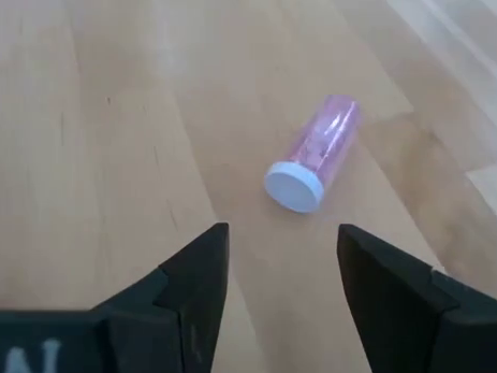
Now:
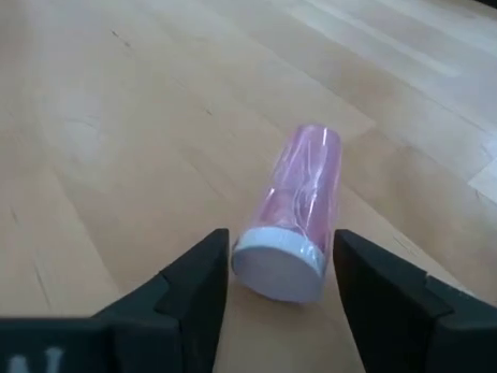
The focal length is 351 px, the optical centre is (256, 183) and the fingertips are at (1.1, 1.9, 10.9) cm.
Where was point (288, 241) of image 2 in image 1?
[304, 174]
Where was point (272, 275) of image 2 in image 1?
[288, 193]
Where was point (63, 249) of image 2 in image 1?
[170, 138]
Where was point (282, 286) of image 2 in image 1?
[294, 201]
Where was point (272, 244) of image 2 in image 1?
[292, 174]
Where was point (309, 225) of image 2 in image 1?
[320, 167]
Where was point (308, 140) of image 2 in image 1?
[336, 107]
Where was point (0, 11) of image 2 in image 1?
out of view
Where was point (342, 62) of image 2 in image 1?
[413, 55]
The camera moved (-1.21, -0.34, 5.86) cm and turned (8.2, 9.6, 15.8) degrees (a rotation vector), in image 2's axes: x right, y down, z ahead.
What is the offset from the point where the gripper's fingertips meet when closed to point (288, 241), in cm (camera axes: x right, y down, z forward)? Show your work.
In image 1: (304, 174)
Lens distortion: small
Corrected for the turn = (304, 174) rotated by (-8.2, -9.6, -15.8) degrees = (248, 219)
Disparity in x = 248 - 288 = -40 px
Pixels from centre = 248 - 256 = -8 px
Depth = (focal length × move right - pixels from centre × move ahead) / disparity = (351 × (-1.21) - (-8) × 5.86) / (-40) = (-424.71 - (-46.88)) / (-40) = -377.83 / (-40) = 9.4 cm
Right of the camera = (x - centre x) × depth / focal length = (288 - 256) × 9.4 / 351 = 0.9 cm
Down from the camera = (y - centre y) × depth / focal length = (241 - 183) × 9.4 / 351 = 1.6 cm
Offset = (right, down, depth) - fingertips = (0.9, 1.6, 9.4) - (1.1, 1.9, 10.9) = (-0.2, -0.3, -1.5) cm
Would closing now pinch that exact spot? yes
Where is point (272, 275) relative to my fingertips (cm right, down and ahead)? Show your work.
In image 1: (288, 193)
Lens distortion: small
Corrected for the turn = (288, 193) rotated by (-8.2, -9.6, -15.8) degrees = (238, 242)
Disparity in x = 238 - 272 = -34 px
Pixels from centre = 238 - 256 = -18 px
Depth = (focal length × move right - pixels from centre × move ahead) / disparity = (351 × (-1.21) - (-18) × 5.86) / (-34) = (-424.71 - (-105.48)) / (-34) = -319.23 / (-34) = 9.4 cm
Right of the camera = (x - centre x) × depth / focal length = (272 - 256) × 9.4 / 351 = 0.4 cm
Down from the camera = (y - centre y) × depth / focal length = (275 - 183) × 9.4 / 351 = 2.5 cm
Offset = (right, down, depth) - fingertips = (0.4, 2.5, 9.4) - (1.1, 1.9, 10.9) = (-0.7, 0.6, -1.5) cm
Would closing now pinch that exact spot? yes
